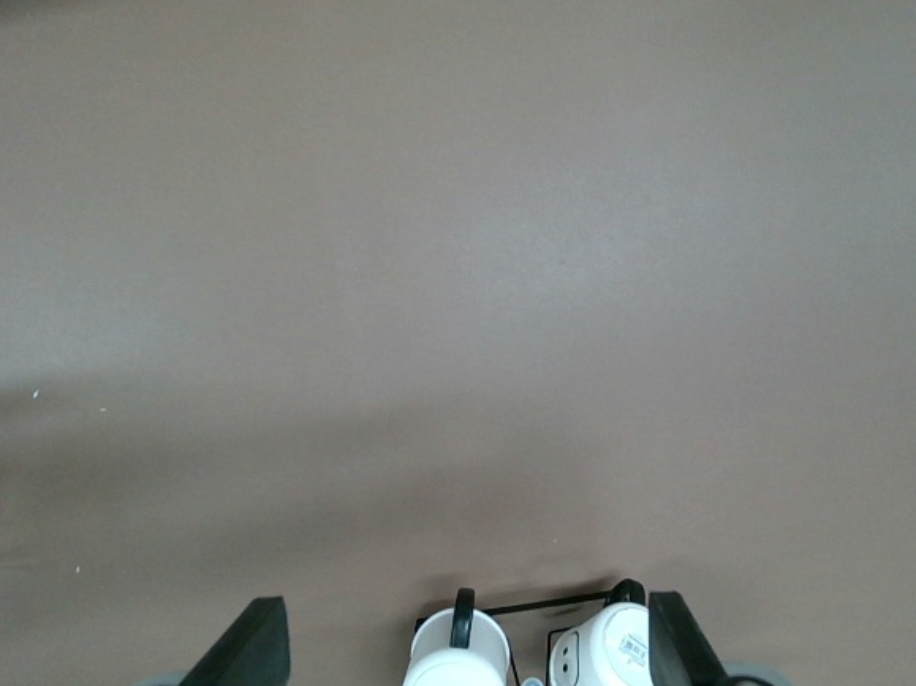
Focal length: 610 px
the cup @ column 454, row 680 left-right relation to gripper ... left
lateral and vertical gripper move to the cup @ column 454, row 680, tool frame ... left by 0.031 metres, down by 0.220 metres
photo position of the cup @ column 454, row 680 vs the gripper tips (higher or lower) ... lower
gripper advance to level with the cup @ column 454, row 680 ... 0.308 metres
